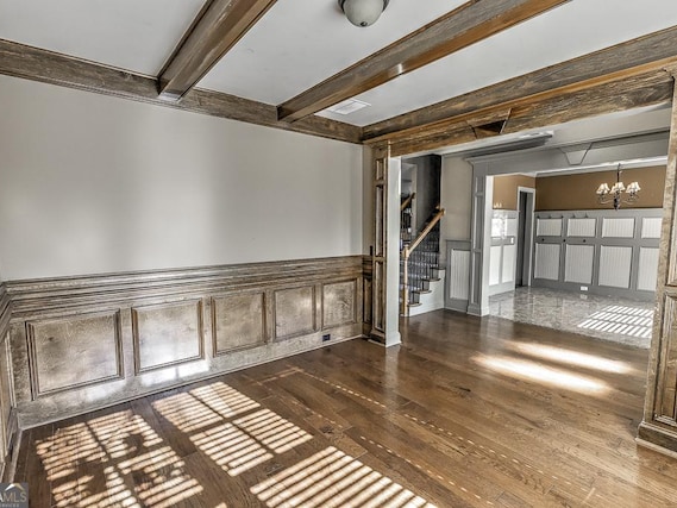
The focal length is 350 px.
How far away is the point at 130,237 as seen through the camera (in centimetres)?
288

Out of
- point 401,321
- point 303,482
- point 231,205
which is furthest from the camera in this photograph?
point 401,321

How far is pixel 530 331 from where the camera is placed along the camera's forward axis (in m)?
4.89

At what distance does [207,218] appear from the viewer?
3.30 m

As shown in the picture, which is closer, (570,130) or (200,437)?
(200,437)

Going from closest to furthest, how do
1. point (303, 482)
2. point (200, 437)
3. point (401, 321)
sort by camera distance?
point (303, 482) < point (200, 437) < point (401, 321)

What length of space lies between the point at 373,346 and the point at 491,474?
223cm

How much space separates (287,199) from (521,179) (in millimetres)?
6212

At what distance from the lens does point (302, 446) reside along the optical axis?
235 cm

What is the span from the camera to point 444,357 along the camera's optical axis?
12.9 feet

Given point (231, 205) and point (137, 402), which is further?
point (231, 205)

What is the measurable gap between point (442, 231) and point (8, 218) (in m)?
5.79

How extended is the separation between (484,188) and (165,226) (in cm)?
477

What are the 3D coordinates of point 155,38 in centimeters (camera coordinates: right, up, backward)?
(-121, 142, -229)

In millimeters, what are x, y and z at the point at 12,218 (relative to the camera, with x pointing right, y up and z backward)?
(-2273, 249, -2403)

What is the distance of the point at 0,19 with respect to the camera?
2052 mm

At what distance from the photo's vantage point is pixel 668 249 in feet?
7.43

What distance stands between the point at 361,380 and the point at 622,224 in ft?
22.5

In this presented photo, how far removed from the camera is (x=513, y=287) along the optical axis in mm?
7722

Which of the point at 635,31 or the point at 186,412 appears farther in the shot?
the point at 186,412

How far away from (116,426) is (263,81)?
9.71ft

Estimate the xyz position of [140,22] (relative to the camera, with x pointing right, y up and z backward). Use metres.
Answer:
(-1.19, 1.40, -2.09)

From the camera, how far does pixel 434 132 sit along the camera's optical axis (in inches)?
147
